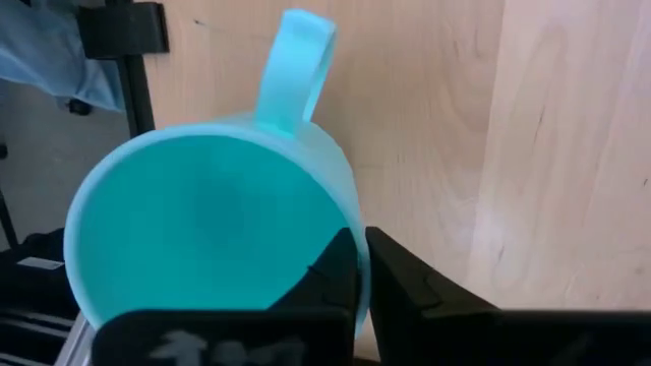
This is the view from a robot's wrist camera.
**Question:** distance camera the bright blue mug at 209,229
I need it in cm. Digits only.
**Answer:** 13.5

**Question:** What is the depth value of the spot at 634,209? I need it in cm. Digits only.
**Answer:** 14.2

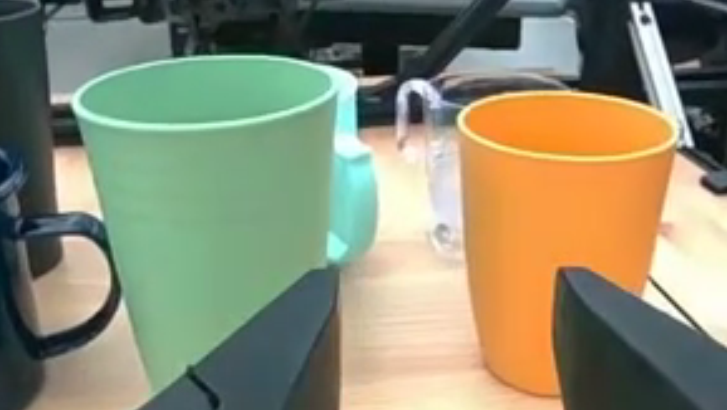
**Question:** distance camera the spot at 358,202
I need it in cm. Digits only.
**Answer:** 35.3

**Question:** What is the depth value of the spot at 627,371? I need it in cm. Digits only.
**Answer:** 8.1

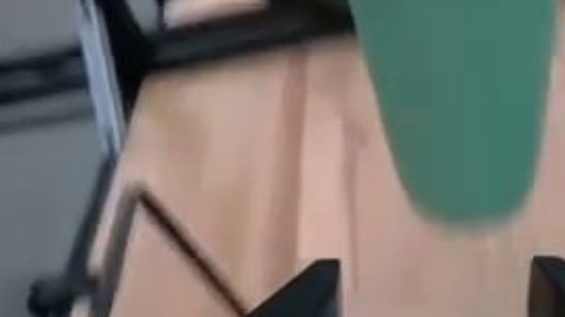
**Question:** distance camera the spot at 106,173
I need it in cm. Digits only.
**Answer:** 66.8

**Question:** What is the depth value of the spot at 433,198? I need it in cm. Digits only.
**Answer:** 27.6

